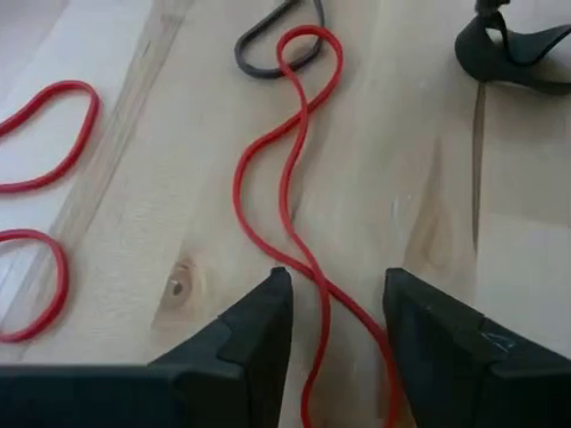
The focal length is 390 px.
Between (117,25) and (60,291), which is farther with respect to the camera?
(117,25)

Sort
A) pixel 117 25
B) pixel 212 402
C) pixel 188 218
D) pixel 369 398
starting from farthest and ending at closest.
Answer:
pixel 117 25 → pixel 188 218 → pixel 369 398 → pixel 212 402

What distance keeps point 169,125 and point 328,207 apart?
64 mm

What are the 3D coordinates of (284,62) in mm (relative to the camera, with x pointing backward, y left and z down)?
(-142, 0, -56)

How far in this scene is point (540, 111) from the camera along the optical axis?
0.415ft

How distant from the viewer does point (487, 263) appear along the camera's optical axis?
0.108m

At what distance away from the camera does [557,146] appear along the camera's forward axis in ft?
0.396

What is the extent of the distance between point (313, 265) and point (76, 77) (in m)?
0.117

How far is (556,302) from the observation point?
10.2cm

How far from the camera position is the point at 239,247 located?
0.382 feet

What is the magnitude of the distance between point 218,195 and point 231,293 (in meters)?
0.032

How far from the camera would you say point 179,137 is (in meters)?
0.135

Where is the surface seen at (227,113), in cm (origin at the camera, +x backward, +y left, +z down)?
(-13.7, 2.0, -3.5)

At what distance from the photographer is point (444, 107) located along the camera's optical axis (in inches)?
5.13

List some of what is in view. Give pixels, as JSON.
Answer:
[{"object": "long red rubber band", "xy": [277, 203]}, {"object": "wide black band", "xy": [545, 48]}]

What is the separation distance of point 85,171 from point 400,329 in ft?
0.366

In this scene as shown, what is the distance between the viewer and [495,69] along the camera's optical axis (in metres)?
0.128

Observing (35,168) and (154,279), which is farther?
(35,168)
